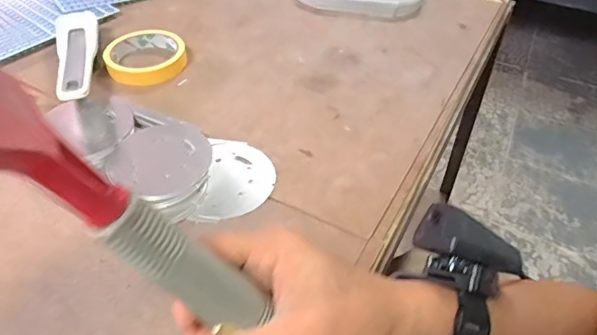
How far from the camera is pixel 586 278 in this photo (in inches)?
48.13

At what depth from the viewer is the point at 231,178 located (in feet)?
1.484

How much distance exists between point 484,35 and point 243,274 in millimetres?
570

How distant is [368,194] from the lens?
43.2 centimetres

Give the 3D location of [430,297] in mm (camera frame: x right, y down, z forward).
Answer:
(74, 73, 260)

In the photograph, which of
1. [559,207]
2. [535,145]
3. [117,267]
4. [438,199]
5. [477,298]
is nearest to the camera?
[477,298]

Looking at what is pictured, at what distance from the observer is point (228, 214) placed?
1.381ft

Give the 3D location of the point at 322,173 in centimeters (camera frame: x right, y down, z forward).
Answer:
(2.4, 0.6, 45.9)

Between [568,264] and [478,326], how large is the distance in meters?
1.180

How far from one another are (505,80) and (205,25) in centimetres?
148.3

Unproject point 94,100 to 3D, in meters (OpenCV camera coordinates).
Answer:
(-0.225, -0.074, 0.518)

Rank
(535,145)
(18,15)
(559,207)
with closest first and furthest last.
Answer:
(18,15) → (559,207) → (535,145)

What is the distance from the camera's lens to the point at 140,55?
1.961 ft

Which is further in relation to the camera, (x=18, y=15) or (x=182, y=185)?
(x=18, y=15)

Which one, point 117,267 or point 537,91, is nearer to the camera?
point 117,267

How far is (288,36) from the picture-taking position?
24.95 inches

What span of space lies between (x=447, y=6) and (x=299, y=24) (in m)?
0.236

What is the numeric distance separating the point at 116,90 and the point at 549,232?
1.250m

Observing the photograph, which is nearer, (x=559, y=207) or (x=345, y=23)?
(x=345, y=23)

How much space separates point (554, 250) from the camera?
1.288m

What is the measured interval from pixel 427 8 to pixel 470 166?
918 millimetres

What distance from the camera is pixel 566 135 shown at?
1.571m

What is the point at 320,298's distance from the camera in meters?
0.220
